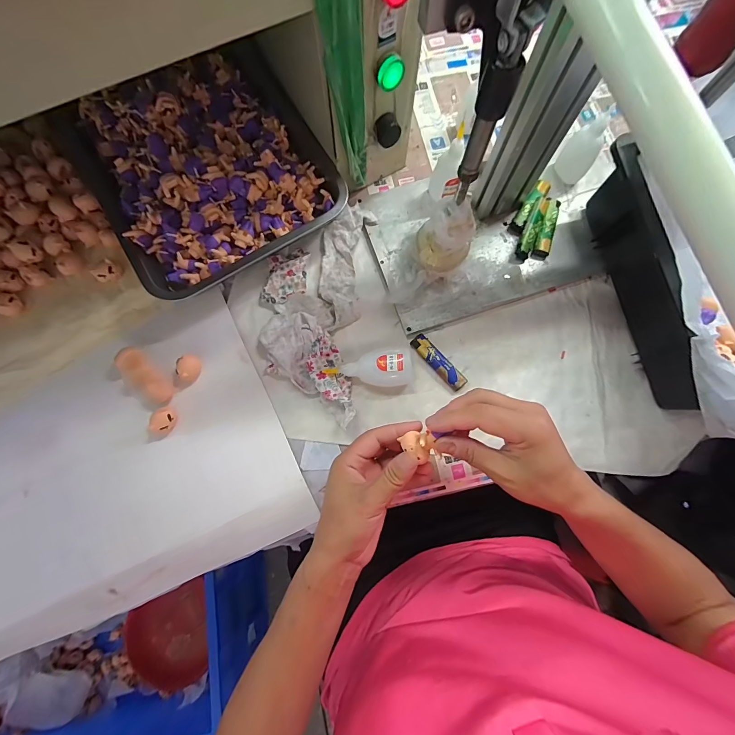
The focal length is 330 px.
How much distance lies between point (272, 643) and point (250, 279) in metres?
0.386

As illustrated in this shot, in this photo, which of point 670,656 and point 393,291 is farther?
point 393,291

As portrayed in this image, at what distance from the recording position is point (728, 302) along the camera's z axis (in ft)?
0.419

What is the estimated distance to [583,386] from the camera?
399 mm

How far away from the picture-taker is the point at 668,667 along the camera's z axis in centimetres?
23.4

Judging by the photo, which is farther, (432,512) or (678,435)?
(432,512)

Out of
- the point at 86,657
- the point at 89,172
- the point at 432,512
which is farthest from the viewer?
the point at 86,657

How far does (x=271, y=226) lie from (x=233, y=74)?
24.8 cm

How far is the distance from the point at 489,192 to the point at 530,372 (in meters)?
0.223

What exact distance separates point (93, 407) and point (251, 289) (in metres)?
0.229

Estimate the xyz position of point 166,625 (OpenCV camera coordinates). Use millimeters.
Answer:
(-486, 624, 824)

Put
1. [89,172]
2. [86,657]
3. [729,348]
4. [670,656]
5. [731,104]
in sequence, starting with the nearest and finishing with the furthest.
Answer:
[670,656]
[731,104]
[729,348]
[89,172]
[86,657]

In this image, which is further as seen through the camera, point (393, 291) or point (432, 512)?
point (432, 512)

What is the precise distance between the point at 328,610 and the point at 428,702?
3.84 inches

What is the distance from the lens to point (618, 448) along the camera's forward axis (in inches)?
15.12

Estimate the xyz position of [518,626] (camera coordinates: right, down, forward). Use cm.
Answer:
(13.5, 23.1, 30.2)

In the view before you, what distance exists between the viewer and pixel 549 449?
25.6 centimetres

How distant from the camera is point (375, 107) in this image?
1.171ft

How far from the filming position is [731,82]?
266mm

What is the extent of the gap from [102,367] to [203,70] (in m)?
0.422

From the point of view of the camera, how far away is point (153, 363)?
401 mm

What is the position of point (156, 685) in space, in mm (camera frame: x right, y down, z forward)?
(-488, 736, 792)

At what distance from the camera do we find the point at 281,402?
39.9cm
